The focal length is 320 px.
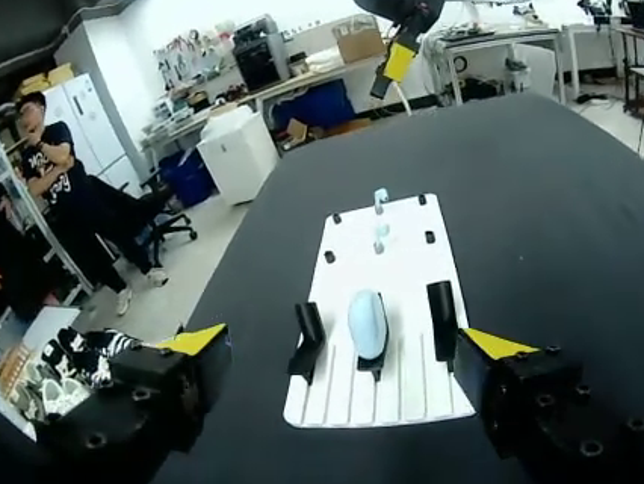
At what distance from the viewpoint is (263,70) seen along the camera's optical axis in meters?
2.49

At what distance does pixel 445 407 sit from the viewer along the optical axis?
20.1cm

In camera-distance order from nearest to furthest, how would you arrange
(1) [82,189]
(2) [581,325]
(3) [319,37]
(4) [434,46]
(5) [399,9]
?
(2) [581,325] → (5) [399,9] → (1) [82,189] → (4) [434,46] → (3) [319,37]

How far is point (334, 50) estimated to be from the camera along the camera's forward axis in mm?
2282

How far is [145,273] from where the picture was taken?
2140mm

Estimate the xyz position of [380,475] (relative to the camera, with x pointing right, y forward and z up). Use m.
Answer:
(0.037, 0.184, -0.171)

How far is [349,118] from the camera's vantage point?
2.85 metres

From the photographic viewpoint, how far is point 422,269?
1.043 feet

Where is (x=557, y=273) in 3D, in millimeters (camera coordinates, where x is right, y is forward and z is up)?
(227, 249, -36)

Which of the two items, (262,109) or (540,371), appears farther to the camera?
(262,109)

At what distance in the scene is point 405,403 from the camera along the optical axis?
21.7cm

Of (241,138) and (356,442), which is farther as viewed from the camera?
(241,138)

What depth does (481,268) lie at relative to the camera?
0.978ft

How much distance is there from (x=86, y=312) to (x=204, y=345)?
2.99 meters

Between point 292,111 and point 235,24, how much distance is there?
123.3 centimetres

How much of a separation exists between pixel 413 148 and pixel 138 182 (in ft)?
11.42

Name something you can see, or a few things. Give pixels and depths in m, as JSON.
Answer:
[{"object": "case", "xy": [366, 322], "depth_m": 0.233}]

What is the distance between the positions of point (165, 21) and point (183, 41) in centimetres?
38.9
